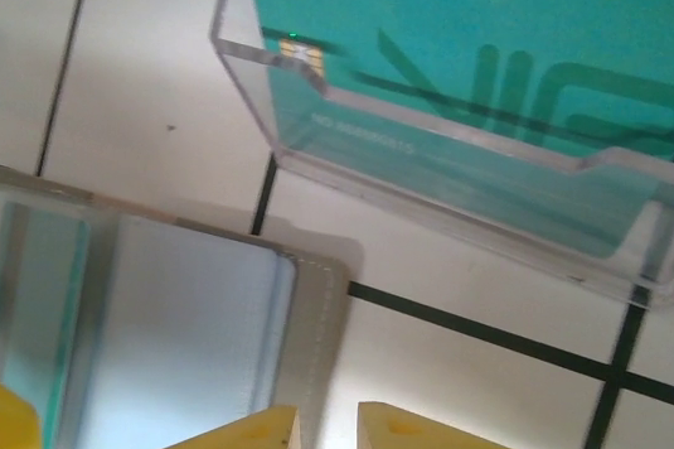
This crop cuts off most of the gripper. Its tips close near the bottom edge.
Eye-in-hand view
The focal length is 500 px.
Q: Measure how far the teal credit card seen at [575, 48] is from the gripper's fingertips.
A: 3.0 in.
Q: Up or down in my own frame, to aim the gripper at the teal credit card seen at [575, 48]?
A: Up.
